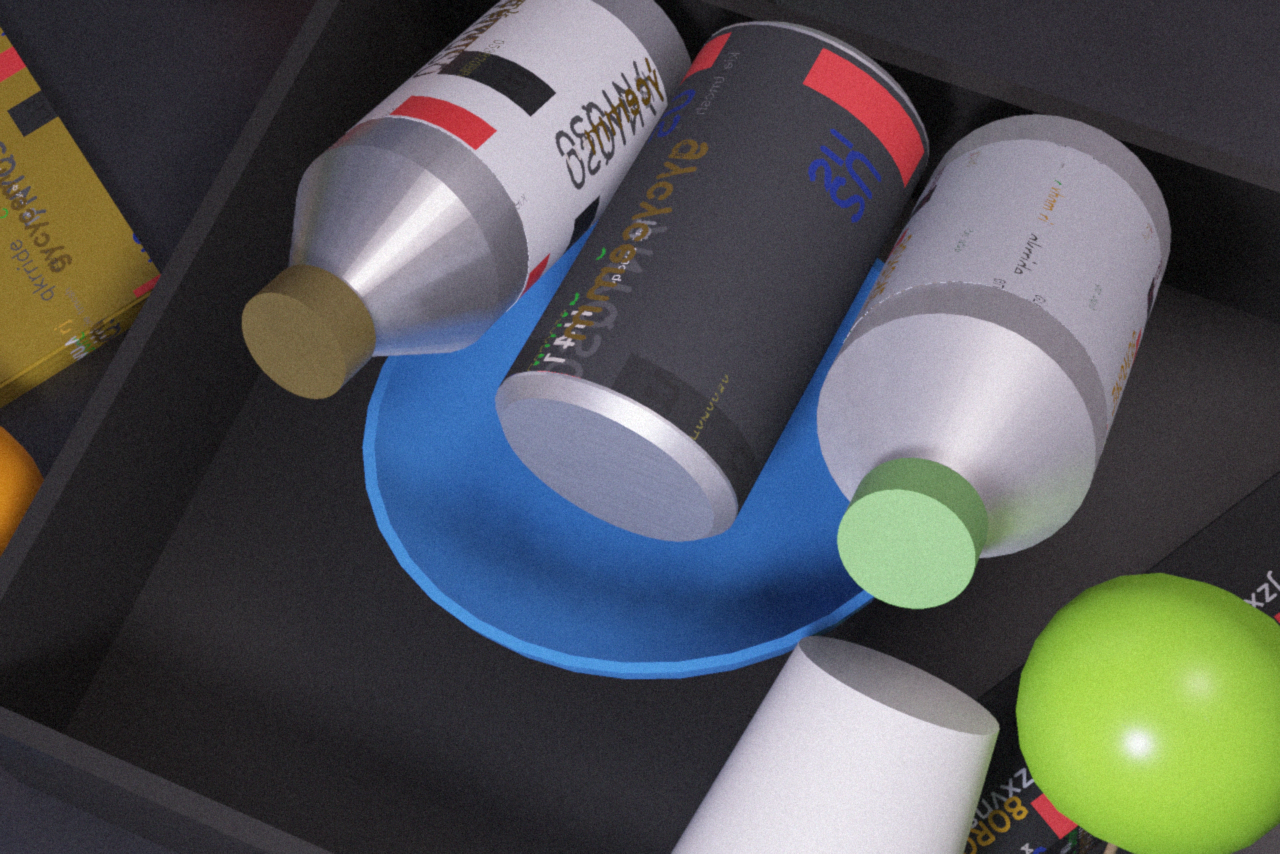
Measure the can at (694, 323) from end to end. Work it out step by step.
Real size ≈ 13.4 cm
Edge pixels: (583, 509), (858, 50)
Size in pixels = √((858 - 583)² + (509 - 50)²) = 535 px
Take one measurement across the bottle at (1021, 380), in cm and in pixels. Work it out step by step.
Real size ≈ 6.2 cm
Edge pixels: (865, 302), (1111, 425)
Size in pixels = √((1111 - 865)² + (425 - 302)²) = 275 px
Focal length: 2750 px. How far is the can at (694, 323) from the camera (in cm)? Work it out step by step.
Depth = focal length · real size / size in pixels = 2750 · 13.4 / 535 = 68.9 cm
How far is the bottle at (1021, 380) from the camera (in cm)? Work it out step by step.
Depth = focal length · real size / size in pixels = 2750 · 6.2 / 275 = 62.0 cm
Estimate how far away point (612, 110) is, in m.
0.710
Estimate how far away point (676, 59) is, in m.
0.733
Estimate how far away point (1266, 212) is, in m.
0.708
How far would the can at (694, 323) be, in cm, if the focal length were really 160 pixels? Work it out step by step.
Depth = focal length · real size / size in pixels = 160 · 13.4 / 535 = 4.0 cm
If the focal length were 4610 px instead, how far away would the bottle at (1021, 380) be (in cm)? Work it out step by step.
Depth = focal length · real size / size in pixels = 4610 · 6.2 / 275 = 103.9 cm
